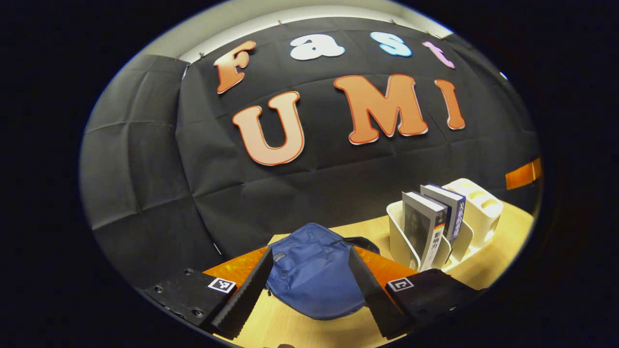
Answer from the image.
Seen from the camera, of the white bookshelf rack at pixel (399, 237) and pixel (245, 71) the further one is pixel (245, 71).
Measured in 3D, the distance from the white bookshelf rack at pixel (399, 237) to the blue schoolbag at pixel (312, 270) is 10 inches.
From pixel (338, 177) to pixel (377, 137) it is 10 inches.
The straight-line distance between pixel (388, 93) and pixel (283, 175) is 24 inches.
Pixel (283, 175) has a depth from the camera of 26 inches.
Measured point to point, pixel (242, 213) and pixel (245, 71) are 33 inches apart.
